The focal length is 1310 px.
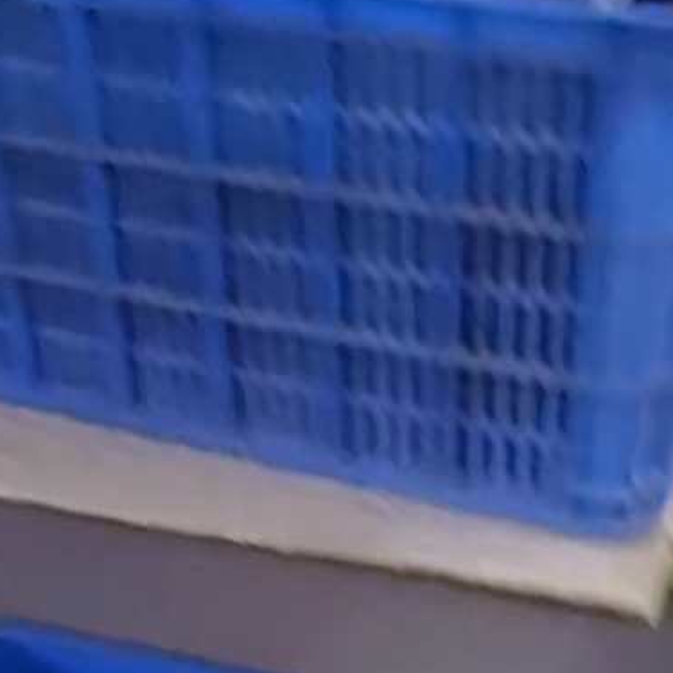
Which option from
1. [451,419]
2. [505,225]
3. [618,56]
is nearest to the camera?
[618,56]

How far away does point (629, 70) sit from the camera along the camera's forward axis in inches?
26.62

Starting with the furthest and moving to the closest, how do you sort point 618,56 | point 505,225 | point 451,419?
point 451,419 → point 505,225 → point 618,56

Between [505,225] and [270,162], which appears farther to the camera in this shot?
[270,162]

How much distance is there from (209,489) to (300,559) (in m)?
0.08

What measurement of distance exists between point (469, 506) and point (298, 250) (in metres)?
0.19

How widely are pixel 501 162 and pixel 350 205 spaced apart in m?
0.10

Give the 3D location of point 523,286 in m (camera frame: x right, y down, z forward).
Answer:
(0.106, -0.029, 0.752)

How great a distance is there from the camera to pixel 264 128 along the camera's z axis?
798 mm

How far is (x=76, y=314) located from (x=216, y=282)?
11.7 centimetres

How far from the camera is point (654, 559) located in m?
0.77

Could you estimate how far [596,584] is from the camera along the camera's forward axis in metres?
0.74

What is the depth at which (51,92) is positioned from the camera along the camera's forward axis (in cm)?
84.1

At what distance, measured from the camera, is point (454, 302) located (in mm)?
791

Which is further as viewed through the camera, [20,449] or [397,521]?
[20,449]

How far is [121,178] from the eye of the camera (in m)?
0.85

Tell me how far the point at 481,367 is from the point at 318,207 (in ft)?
0.44

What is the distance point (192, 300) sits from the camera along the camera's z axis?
860mm

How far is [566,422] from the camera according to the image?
760 mm

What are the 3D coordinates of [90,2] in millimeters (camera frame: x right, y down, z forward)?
(-142, -194, 828)

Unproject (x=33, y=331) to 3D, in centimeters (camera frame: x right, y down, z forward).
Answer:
(-20.5, -0.2, 93.1)

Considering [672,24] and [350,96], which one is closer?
[672,24]

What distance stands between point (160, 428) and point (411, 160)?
0.26m
